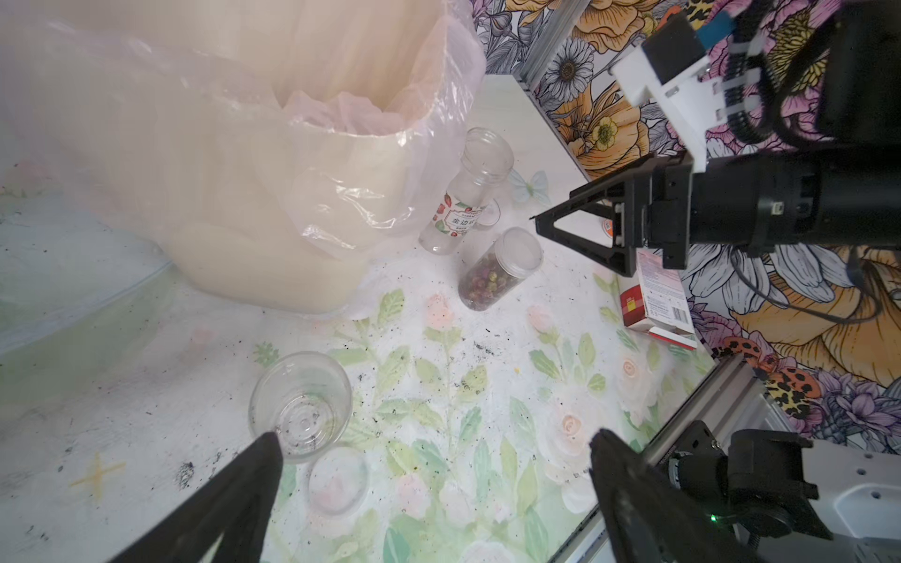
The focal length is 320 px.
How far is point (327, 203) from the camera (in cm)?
16.2
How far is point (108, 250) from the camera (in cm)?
31.7
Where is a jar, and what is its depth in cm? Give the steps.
Location: (511, 259)
Opposite edges: (485, 252), (513, 287)
Size in the image = √((513 − 485)² + (287 − 252)²) = 45 px
Actual size ≈ 5.0 cm
Distance = focal length × actual size ÷ size in the image = 320 × 5.0 ÷ 45 = 35.6 cm
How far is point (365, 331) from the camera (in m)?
0.37
